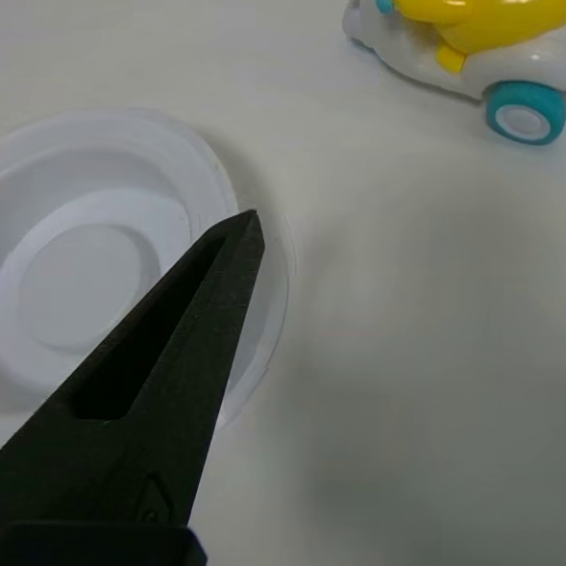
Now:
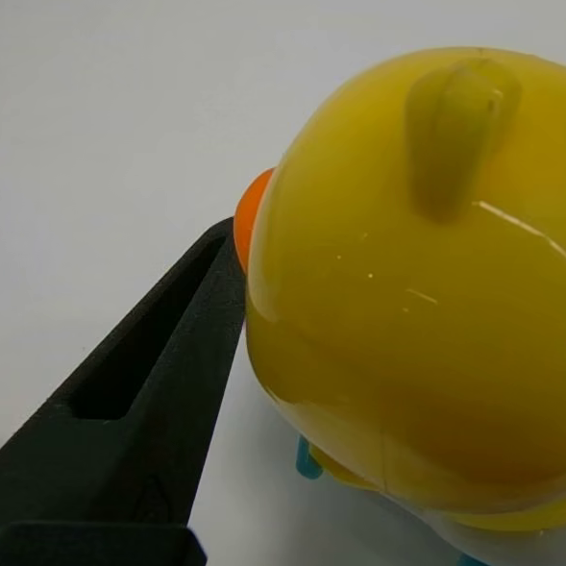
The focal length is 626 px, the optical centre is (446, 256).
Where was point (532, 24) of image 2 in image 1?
out of view
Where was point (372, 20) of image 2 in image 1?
out of view
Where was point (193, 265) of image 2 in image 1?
on the gripper
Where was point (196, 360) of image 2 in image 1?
on the gripper
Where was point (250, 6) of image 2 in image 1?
out of view
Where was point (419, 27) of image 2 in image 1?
out of view
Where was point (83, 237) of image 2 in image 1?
out of view
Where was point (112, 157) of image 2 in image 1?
out of view
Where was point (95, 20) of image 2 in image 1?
out of view
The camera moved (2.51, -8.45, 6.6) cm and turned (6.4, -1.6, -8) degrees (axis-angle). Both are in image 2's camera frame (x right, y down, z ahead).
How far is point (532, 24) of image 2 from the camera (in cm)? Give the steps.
Same point in image 1: out of view, so can't triangulate
Estimated depth ≈ 24.4 cm
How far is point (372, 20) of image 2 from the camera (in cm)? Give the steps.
Same point in image 1: out of view, so can't triangulate
Estimated depth ≈ 24.9 cm
